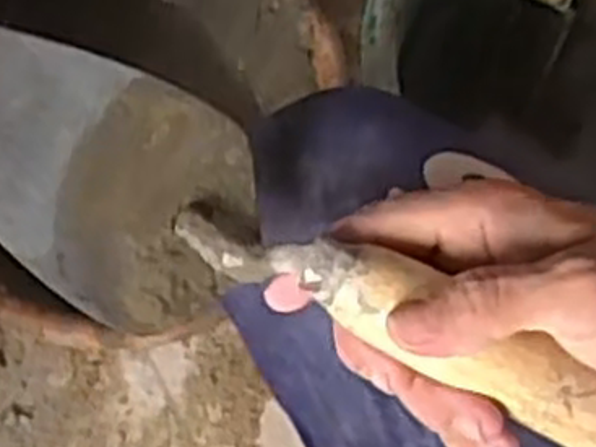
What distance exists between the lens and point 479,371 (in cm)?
37.6

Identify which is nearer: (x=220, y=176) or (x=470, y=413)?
(x=470, y=413)

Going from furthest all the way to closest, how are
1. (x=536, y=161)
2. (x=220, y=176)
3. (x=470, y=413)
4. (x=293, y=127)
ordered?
1. (x=536, y=161)
2. (x=293, y=127)
3. (x=220, y=176)
4. (x=470, y=413)

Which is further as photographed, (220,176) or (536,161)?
(536,161)

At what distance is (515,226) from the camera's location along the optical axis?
1.250 ft

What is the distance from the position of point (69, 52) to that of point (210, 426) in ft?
1.19

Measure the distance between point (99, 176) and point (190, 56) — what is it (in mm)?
267

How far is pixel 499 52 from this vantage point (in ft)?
2.21

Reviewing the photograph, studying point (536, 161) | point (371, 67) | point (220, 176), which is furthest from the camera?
point (536, 161)

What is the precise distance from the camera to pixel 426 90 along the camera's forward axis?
69.3cm

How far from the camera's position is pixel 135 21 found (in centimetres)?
63.9

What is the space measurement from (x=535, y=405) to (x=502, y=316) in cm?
4.0

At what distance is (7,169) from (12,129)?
1.5 cm

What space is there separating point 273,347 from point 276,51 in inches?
8.02

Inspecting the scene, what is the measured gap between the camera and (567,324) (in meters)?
0.36

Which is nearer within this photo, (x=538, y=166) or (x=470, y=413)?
(x=470, y=413)

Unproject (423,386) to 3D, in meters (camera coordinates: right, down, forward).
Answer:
(0.041, 0.053, 0.386)

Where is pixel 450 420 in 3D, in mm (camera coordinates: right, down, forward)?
(49, 63, 381)

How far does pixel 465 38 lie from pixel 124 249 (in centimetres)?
34.4

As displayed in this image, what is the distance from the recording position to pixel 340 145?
45.6cm

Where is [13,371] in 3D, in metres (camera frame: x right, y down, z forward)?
(-0.178, 0.093, 0.701)

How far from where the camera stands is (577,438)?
38.1 centimetres

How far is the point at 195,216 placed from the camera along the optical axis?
0.41 metres
